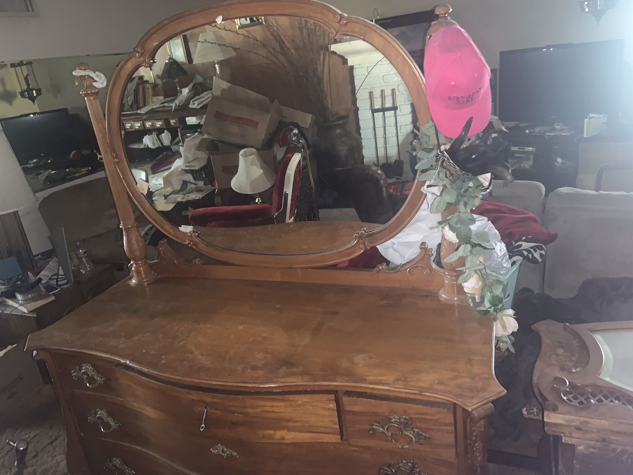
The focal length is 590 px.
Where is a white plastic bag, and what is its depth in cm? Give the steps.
Position in the image: (434, 237)
Endpoints: (378, 244), (506, 249)
Apparent span = √((506 − 378)² + (249 − 244)²) = 128 px
True span ≈ 34.4 cm
Depth = focal length × true span / apparent span = 590 × 34.4 / 128 = 158.6 cm
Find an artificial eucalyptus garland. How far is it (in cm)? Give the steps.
Position in the image: (461, 225)
Endpoints: (425, 126), (512, 350)
Apparent span = √((512 − 425)² + (350 − 126)²) = 240 px
True span ≈ 57.4 cm
Depth = focal length × true span / apparent span = 590 × 57.4 / 240 = 141.1 cm
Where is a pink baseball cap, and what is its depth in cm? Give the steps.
Position in the image: (457, 81)
Endpoints: (447, 27), (468, 135)
Apparent span = √((468 − 447)² + (135 − 27)²) = 110 px
True span ≈ 24.6 cm
Depth = focal length × true span / apparent span = 590 × 24.6 / 110 = 131.9 cm
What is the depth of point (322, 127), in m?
1.587
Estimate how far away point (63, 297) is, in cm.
236.1
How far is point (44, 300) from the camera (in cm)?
230.0
